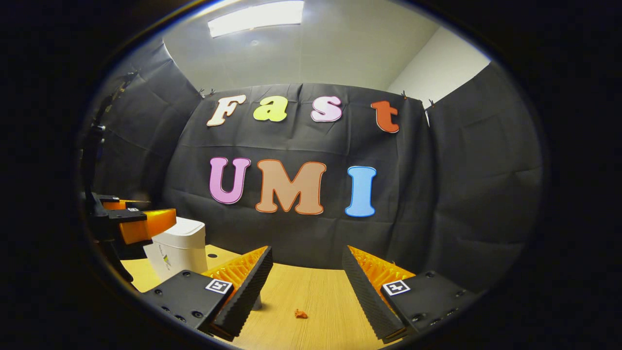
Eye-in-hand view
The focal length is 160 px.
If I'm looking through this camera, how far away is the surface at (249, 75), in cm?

146.1 cm

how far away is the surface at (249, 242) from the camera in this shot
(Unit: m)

0.810 m

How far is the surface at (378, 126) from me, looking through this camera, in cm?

88.0 cm

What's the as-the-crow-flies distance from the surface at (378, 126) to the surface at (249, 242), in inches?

43.9 in

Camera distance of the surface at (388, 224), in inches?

30.3 in

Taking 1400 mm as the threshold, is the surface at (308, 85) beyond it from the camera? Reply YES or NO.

NO

